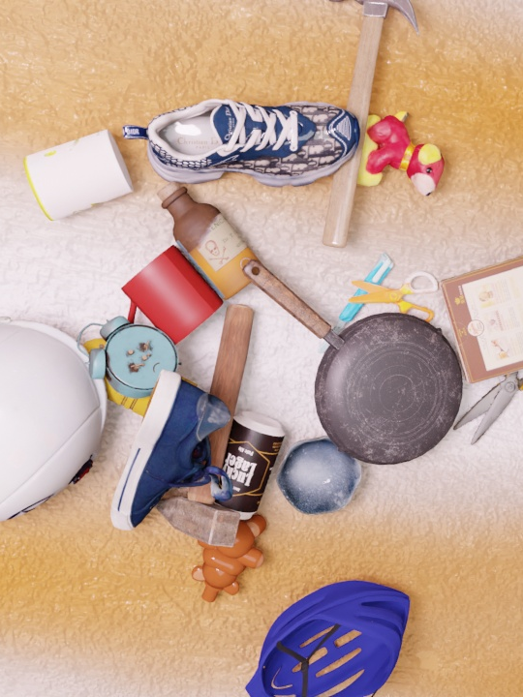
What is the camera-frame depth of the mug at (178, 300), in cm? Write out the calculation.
Edge pixels: (147, 265), (198, 326)
Real size across the view ≈ 10.0 cm
Size in the image = √((198 - 147)² + (326 - 265)²) = 80 px
Focal length ≈ 890 px
Depth = focal length × real size / size in the image = 890 × 10.0 / 80 = 111.2 cm
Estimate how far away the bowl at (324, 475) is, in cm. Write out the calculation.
Edge pixels: (276, 477), (361, 476)
Real size across the view ≈ 11.2 cm
Size in the image = √((361 - 276)² + (477 - 476)²) = 85 px
Depth = focal length × real size / size in the image = 890 × 11.2 / 85 = 117.3 cm
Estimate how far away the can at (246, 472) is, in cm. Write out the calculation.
Edge pixels: (272, 418), (240, 518)
Real size across the view ≈ 13.8 cm
Size in the image = √((272 - 240)² + (518 - 418)²) = 105 px
Depth = focal length × real size / size in the image = 890 × 13.8 / 105 = 117.0 cm
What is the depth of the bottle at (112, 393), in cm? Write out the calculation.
Edge pixels: (83, 343), (144, 415)
Real size across the view ≈ 12.1 cm
Size in the image = √((144 - 83)² + (415 - 343)²) = 94 px
Depth = focal length × real size / size in the image = 890 × 12.1 / 94 = 114.6 cm
